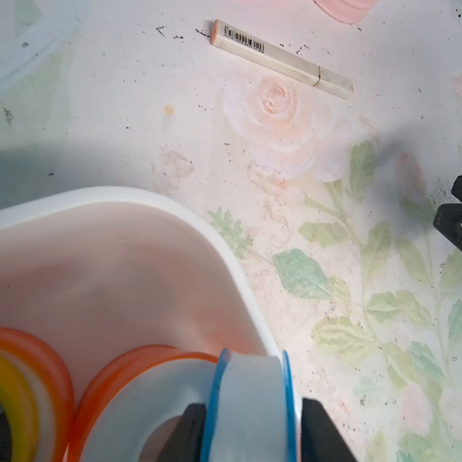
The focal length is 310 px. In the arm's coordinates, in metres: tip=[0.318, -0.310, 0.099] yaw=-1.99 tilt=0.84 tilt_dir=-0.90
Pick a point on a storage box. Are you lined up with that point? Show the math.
Storage box: pixel (109, 196)
Where the gripper would land if lowered vertically: (253, 403)
Error right in the picture ~ -0.046 m
Error up in the picture ~ 0.065 m
Picture right, in the arm's axes = (cos(yaw), sin(yaw)) = (cos(-1.99), sin(-1.99)) = (-0.407, -0.913)
Picture up, in the arm's axes = (-sin(yaw), cos(yaw)) = (0.913, -0.407)
Move = error right * picture right + error up * picture up = -0.046 * (-0.407, -0.913) + 0.065 * (0.913, -0.407) = (0.078, 0.016) m
Target = tip + move = (0.318, -0.310) + (0.078, 0.016) = (0.396, -0.294) m
Length of the move = sqrt(0.078**2 + 0.016**2) = 0.080 m
Lined up (within 0.02 m)? 0.080 >= 0.02, so no
